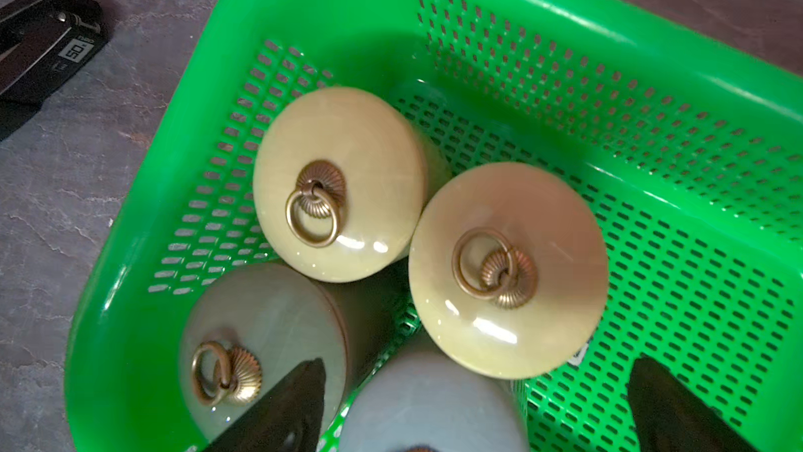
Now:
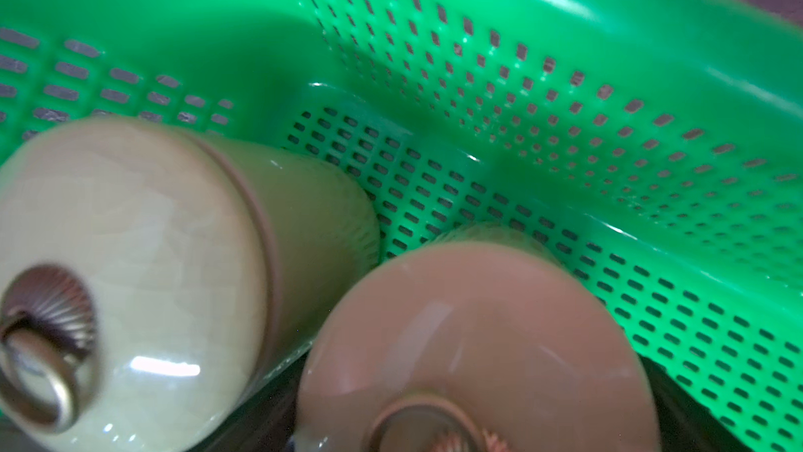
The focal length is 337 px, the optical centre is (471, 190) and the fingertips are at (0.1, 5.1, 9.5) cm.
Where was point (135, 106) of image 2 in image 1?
[310, 89]
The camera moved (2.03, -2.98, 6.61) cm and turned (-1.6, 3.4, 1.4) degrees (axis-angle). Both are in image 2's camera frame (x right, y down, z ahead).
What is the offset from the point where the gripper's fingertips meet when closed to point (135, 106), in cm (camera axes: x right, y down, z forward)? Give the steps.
Match in image 1: (310, 89)
Lens distortion: small
Without the rotation = (310, 89) rotated by (1.6, -3.4, -1.4) degrees = (280, 80)
Shift in x = 280 − 135 = 145 px
Pixels from centre = 280 − 471 = -191 px
Depth = (focal length × move right − pixels from centre × move ahead) / shift = (337 × 2.03 − (-191) × 6.61) / 145 = (684.11 − (-1262.51)) / 145 = 1946.62 / 145 = 13.4 cm
Right of the camera ≈ -13.4 cm
Down from the camera ≈ -3.1 cm
Offset = (right, down, depth) − fingertips = (-13.4, -3.1, 13.4) − (0.1, 5.1, 9.5) = (-13.5, -8.2, 3.9) cm
Between the fingers? no
